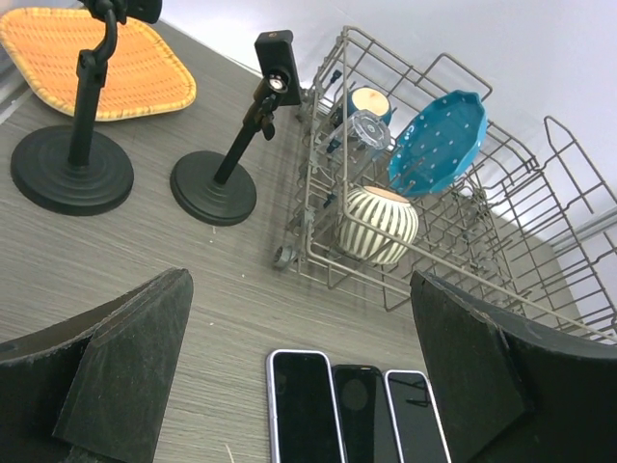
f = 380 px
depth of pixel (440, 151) 60 cm
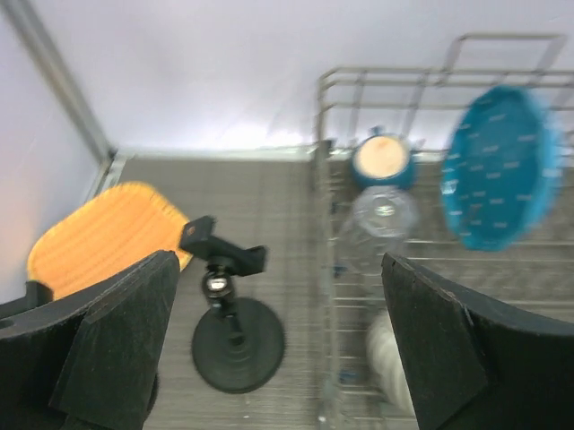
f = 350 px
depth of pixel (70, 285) 46 cm
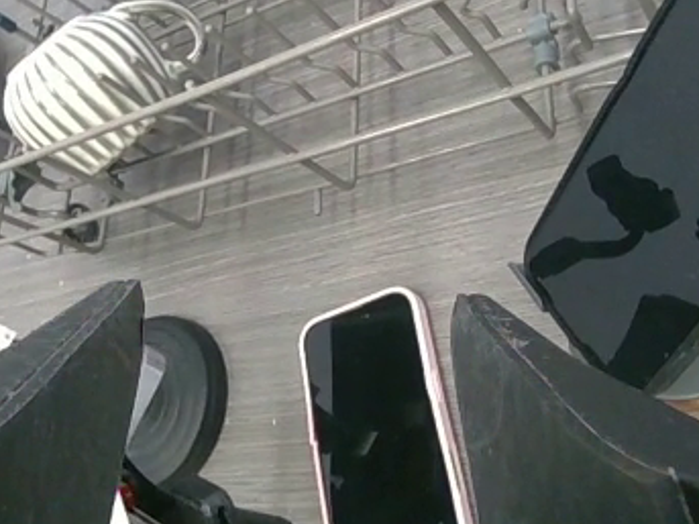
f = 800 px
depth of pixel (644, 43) 25 cm
